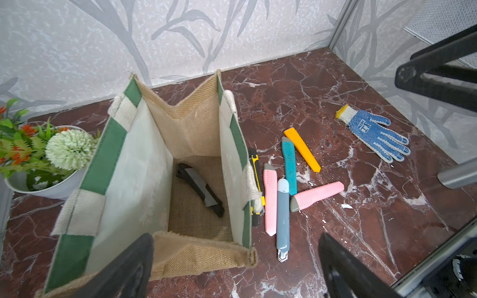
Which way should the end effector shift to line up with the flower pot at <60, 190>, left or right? Left.
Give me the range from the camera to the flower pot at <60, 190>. 29.0 cm.
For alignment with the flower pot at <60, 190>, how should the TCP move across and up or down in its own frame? Left: 30.9 cm, down: 10.6 cm.
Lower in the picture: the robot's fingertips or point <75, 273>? Point <75, 273>.
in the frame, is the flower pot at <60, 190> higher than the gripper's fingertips Yes.
